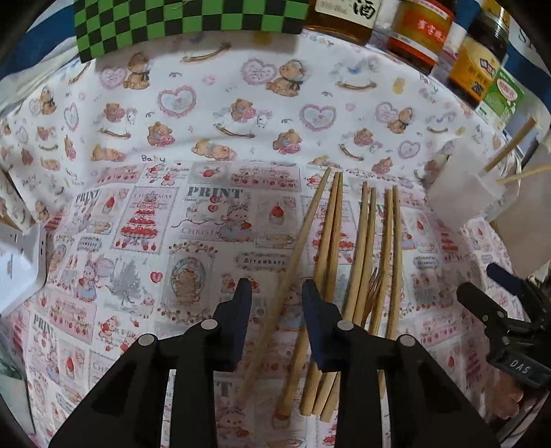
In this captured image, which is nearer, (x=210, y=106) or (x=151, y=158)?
(x=210, y=106)

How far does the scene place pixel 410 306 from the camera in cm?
15.7

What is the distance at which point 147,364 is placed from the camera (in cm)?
4.8

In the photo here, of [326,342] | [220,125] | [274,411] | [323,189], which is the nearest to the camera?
[326,342]

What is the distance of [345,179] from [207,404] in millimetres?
243

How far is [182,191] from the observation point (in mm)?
191

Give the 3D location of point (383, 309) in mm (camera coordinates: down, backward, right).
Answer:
(68, -154, 94)

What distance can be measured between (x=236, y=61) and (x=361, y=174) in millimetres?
190

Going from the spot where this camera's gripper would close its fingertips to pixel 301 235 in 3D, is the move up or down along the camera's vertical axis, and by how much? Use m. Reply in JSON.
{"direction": "up", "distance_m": 0.030}

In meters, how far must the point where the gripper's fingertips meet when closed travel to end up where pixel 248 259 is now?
0.041

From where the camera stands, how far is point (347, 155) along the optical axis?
0.227m

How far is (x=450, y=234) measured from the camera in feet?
0.714

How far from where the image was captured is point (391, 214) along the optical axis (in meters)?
0.213

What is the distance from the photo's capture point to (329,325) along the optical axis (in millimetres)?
80

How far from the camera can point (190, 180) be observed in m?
0.199

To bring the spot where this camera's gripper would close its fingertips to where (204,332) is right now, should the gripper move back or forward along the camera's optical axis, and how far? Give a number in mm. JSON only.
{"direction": "back", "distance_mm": 64}

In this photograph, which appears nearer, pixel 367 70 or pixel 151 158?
pixel 367 70

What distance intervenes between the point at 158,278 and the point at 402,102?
278 millimetres

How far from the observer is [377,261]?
0.180m

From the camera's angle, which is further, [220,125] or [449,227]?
[449,227]

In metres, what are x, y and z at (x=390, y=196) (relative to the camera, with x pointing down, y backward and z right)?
(-0.041, -0.230, 0.142)

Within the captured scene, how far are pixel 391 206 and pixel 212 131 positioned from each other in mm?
212

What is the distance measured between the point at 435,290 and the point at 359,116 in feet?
0.650

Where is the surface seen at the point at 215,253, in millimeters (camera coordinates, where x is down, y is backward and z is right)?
(19, -163, -47)

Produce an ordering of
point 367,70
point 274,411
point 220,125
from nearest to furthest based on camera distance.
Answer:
point 274,411, point 367,70, point 220,125

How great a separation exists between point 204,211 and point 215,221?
1.5 cm

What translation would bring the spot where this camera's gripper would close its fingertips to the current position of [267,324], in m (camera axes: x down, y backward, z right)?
(0.031, -0.007, -0.005)
